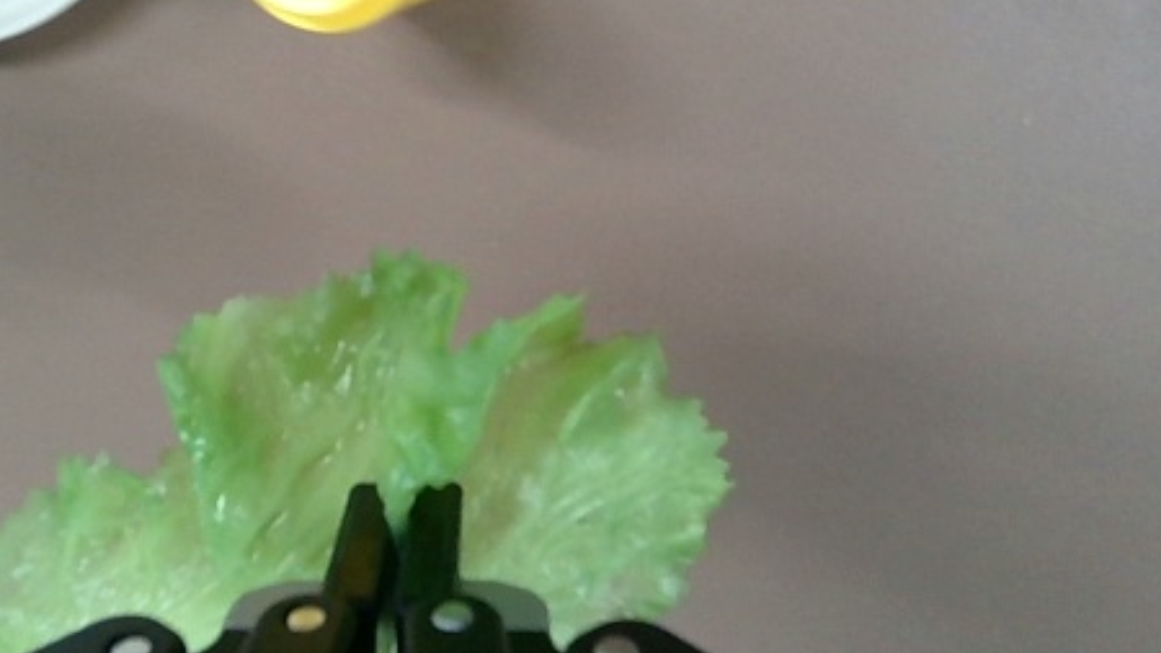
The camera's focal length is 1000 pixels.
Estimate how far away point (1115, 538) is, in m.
0.41
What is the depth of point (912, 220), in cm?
38.1
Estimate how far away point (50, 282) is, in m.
0.41
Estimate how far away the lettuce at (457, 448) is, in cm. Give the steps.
True span ≈ 12.4 cm
Edge pixels: (57, 475), (713, 431)
Span in pixels = sqrt((713 - 57)^2 + (475 - 431)^2) = 657 px
Distance from the camera = focal length * true span / span in pixels = 1000 * 12.4 / 657 = 18.9 cm
